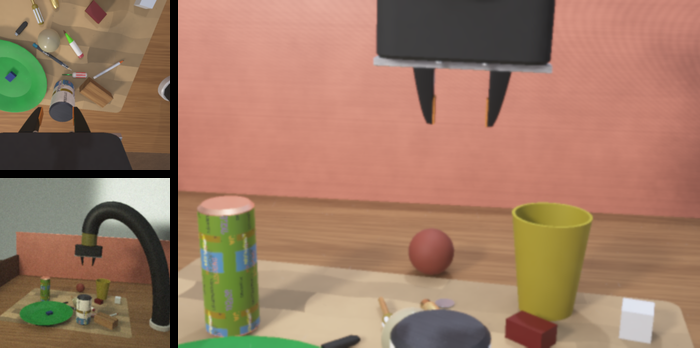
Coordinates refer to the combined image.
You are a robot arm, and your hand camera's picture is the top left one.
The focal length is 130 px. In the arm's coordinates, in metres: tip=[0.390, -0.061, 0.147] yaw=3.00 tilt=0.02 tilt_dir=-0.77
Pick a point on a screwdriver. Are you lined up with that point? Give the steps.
Screwdriver: pixel (78, 75)
Going straight down, the gripper lands at: (65, 55)
Error right in the picture ≈ 0.039 m
Error up in the picture ≈ -0.053 m
Picture right, in the arm's axes = (cos(yaw), sin(yaw)) = (cos(3.00), sin(3.00)) = (-0.990, 0.141)
Picture up, in the arm's axes = (-sin(yaw), cos(yaw)) = (-0.141, -0.990)
Move = error right × picture right + error up × picture up = 0.039 × (-0.990, 0.141) + (-0.053) × (-0.141, -0.990) = (-0.031, 0.058) m
New position = tip + move = (0.390, -0.061) + (-0.031, 0.058) = (0.359, -0.003) m
Distance to move = √((-0.031)² + 0.058²) = 0.066 m
Lined up (within 0.02 m)? 0.066 ≥ 0.02, so no
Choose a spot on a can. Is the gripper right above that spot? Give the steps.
Can: pixel (62, 101)
Going straight down, the gripper lands at: (65, 55)
Error right in the picture ≈ -0.003 m
Error up in the picture ≈ -0.075 m
Picture right, in the arm's axes = (cos(yaw), sin(yaw)) = (cos(3.00), sin(3.00)) = (-0.990, 0.141)
Picture up, in the arm's axes = (-sin(yaw), cos(yaw)) = (-0.141, -0.990)
Move = error right × picture right + error up × picture up = -0.003 × (-0.990, 0.141) + (-0.075) × (-0.141, -0.990) = (0.014, 0.074) m
New position = tip + move = (0.390, -0.061) + (0.014, 0.074) = (0.404, 0.013) m
Distance to move = √(0.014² + 0.074²) = 0.075 m
Lined up (within 0.02 m)? 0.075 ≥ 0.02, so no
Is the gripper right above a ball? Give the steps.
Ball: pixel (48, 40)
Going straight down, the gripper lands at: (65, 55)
Error right in the picture ≈ -0.035 m
Error up in the picture ≈ 0.054 m
Picture right, in the arm's axes = (cos(yaw), sin(yaw)) = (cos(3.00), sin(3.00)) = (-0.990, 0.141)
Picture up, in the arm's axes = (-sin(yaw), cos(yaw)) = (-0.141, -0.990)
Move = error right × picture right + error up × picture up = -0.035 × (-0.990, 0.141) + 0.054 × (-0.141, -0.990) = (0.027, -0.058) m
New position = tip + move = (0.390, -0.061) + (0.027, -0.058) = (0.417, -0.119) m
Distance to move = √(0.027² + (-0.058)²) = 0.064 m
Lined up (within 0.02 m)? 0.064 ≥ 0.02, so no
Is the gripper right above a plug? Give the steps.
Plug: pixel (21, 28)
Going straight down, the gripper lands at: (65, 55)
Error right in the picture ≈ -0.112 m
Error up in the picture ≈ 0.074 m
Picture right, in the arm's axes = (cos(yaw), sin(yaw)) = (cos(3.00), sin(3.00)) = (-0.990, 0.141)
Picture up, in the arm's axes = (-sin(yaw), cos(yaw)) = (-0.141, -0.990)
Move = error right × picture right + error up × picture up = -0.112 × (-0.990, 0.141) + 0.074 × (-0.141, -0.990) = (0.100, -0.089) m
New position = tip + move = (0.390, -0.061) + (0.100, -0.089) = (0.490, -0.150) m
Distance to move = √(0.100² + (-0.089)²) = 0.134 m
Lined up (within 0.02 m)? 0.134 ≥ 0.02, so no
